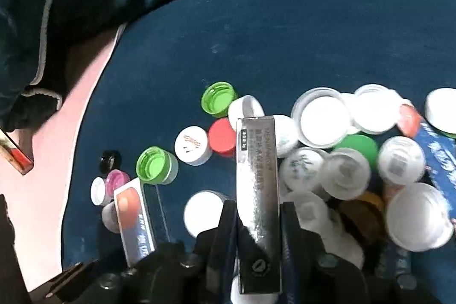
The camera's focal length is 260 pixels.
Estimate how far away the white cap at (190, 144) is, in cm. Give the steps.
True size ~ 3.4 cm
Opposite edges: (186, 127), (196, 165)
Size in the image = sqrt((196 - 186)**2 + (165 - 127)**2) = 39 px
Distance from the camera = focal length * true size / size in the image = 260 * 3.4 / 39 = 22.7 cm
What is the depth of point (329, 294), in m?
0.068
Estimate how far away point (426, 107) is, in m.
0.155
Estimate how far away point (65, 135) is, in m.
0.318
